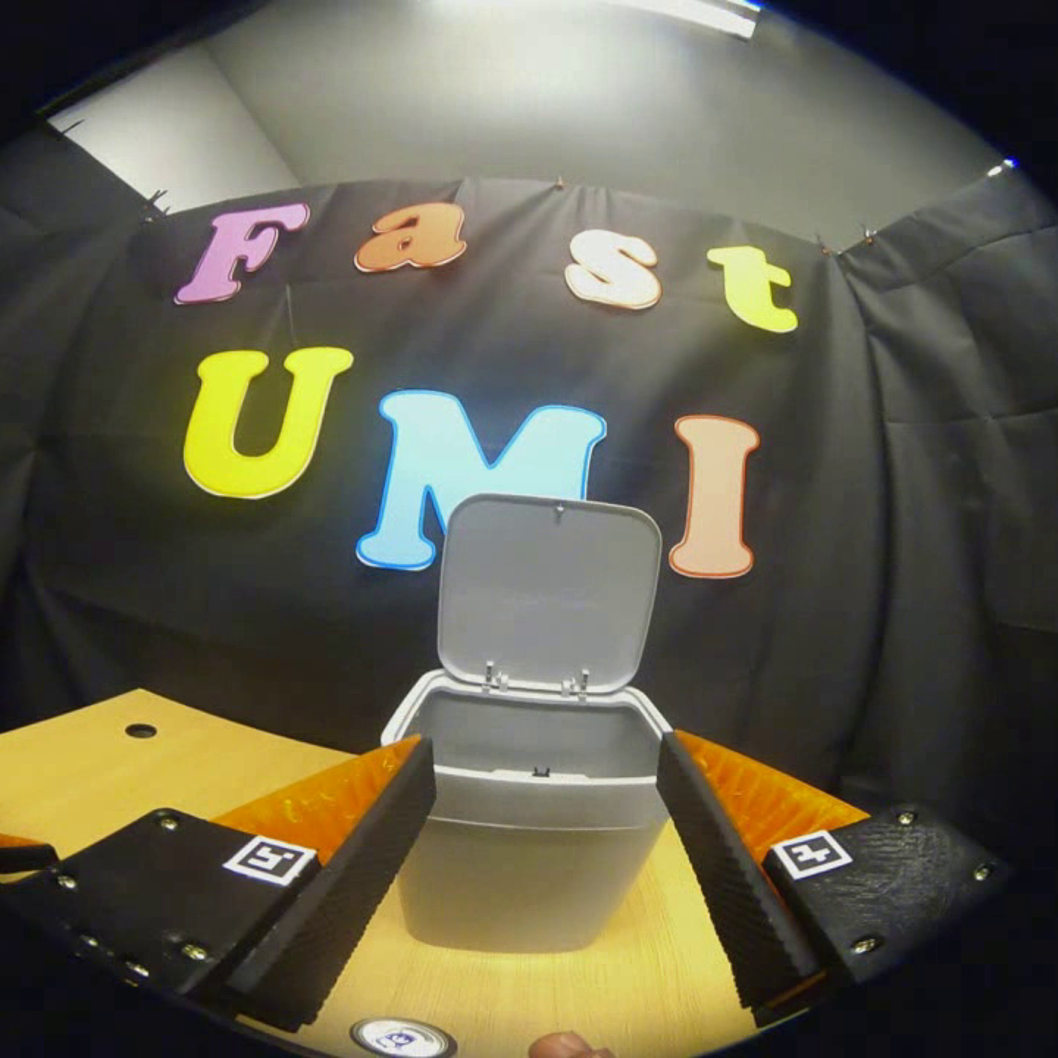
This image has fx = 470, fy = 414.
### Would the lid located at (551, 560) go between two walls 50 centimeters apart? True or false?
true

